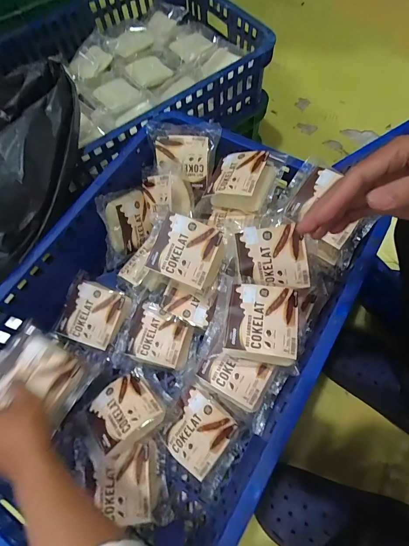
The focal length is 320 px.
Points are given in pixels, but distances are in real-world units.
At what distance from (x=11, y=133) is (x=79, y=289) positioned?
9.70 inches

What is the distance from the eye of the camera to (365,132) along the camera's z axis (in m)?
0.875

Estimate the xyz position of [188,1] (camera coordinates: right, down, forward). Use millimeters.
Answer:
(-37, -636, 755)

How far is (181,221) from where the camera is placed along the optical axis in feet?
1.530

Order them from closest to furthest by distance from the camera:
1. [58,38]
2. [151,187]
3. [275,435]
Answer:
[275,435]
[151,187]
[58,38]

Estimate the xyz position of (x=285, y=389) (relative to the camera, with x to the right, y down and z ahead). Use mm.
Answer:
(106, 152, 422)

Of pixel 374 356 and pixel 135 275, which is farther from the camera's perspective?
pixel 374 356

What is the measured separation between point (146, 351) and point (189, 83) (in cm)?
56.8

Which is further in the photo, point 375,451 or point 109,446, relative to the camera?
point 375,451

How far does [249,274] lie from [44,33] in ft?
2.444

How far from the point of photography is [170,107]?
0.580m

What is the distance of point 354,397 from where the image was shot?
615 millimetres

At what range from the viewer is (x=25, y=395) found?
366 mm

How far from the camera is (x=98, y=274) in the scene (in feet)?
1.905

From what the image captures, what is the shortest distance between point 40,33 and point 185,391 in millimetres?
828

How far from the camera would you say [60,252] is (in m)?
0.497

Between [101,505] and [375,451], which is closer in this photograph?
[101,505]

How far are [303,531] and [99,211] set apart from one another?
592mm

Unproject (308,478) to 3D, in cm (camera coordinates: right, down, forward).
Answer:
(17.6, 34.7, 54.4)

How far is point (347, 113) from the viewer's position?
97.0 cm

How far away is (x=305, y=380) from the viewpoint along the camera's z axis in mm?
380

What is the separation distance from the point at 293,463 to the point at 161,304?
0.375 metres

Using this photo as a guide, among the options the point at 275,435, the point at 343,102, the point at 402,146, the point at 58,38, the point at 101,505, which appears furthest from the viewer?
the point at 343,102
